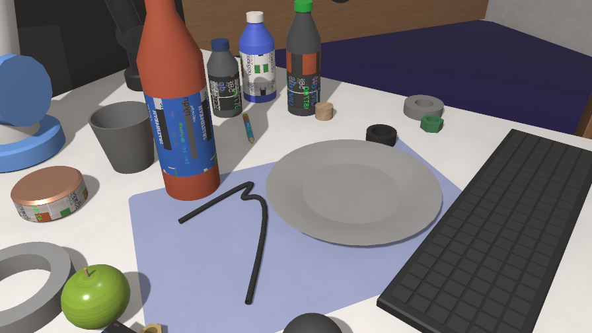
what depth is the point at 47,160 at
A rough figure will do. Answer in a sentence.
The point at 47,160 has a depth from the camera of 66 centimeters.
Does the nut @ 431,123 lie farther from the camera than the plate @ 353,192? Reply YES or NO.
YES
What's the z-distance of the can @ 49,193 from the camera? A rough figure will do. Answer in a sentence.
The can @ 49,193 is at a depth of 54 centimeters.
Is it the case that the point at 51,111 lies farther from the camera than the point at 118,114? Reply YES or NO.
YES
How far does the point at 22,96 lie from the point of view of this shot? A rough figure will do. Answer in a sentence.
The camera sees the point at 22,96 at a depth of 62 centimeters.
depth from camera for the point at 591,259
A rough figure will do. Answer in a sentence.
The z-distance from the camera to the point at 591,259 is 48 centimeters.
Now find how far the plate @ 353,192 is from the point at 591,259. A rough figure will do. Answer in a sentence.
Taking depth into account, the point at 591,259 and the plate @ 353,192 are 28 centimeters apart.
